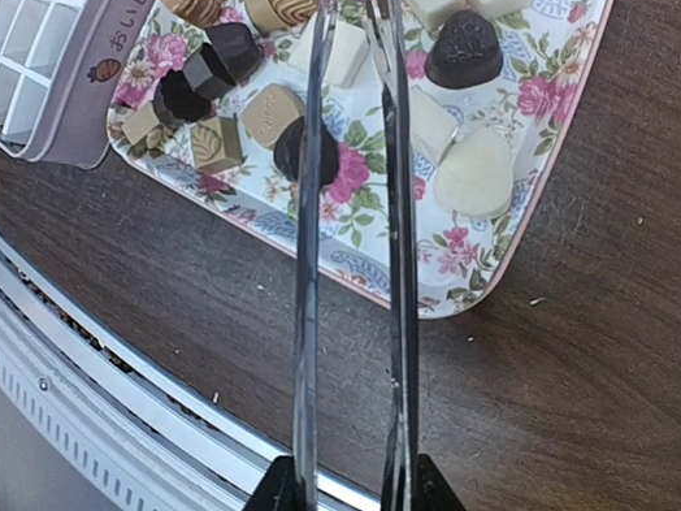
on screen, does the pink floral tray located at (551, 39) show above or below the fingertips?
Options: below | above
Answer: above
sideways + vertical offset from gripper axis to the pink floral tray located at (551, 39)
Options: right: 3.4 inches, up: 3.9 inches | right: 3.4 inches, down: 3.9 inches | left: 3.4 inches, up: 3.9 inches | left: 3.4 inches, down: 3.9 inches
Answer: right: 3.4 inches, up: 3.9 inches
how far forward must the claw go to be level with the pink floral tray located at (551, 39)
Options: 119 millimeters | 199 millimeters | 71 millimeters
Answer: 119 millimeters
